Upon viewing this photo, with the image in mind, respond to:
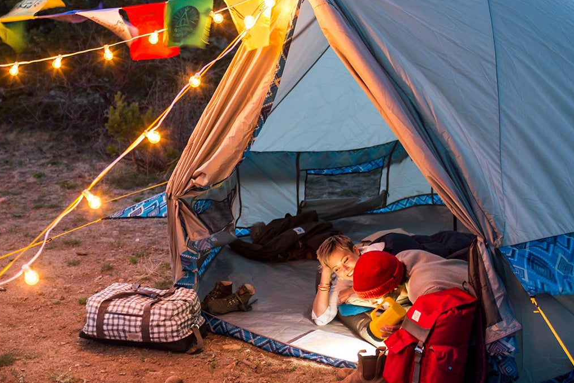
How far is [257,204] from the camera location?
5.75 meters

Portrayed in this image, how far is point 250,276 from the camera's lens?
463 cm

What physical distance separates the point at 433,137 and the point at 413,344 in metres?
1.04

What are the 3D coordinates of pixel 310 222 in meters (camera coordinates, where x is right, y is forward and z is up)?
(0.20, 5.24, -0.27)

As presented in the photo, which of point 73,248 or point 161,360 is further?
point 73,248

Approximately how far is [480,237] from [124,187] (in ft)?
18.7

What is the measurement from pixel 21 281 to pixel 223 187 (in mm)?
1725

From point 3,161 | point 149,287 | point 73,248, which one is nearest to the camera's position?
point 149,287

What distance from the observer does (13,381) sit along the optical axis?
132 inches

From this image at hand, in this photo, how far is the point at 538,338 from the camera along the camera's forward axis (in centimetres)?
300

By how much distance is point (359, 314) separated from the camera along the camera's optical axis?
3.80 metres

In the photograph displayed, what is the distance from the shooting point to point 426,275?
3.26 meters

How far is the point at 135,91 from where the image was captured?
10.8 metres

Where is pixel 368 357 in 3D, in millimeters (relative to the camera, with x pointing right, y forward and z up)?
(400, 3017, -813)

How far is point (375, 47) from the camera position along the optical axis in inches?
131

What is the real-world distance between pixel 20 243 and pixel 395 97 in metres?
4.19

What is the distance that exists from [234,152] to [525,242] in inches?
74.9

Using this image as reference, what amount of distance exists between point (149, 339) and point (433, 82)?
217 centimetres

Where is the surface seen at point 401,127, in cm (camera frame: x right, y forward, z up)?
(58, 310, 32)

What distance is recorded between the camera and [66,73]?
1062 cm

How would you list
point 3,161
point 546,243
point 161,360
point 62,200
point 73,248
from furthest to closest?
point 3,161
point 62,200
point 73,248
point 161,360
point 546,243
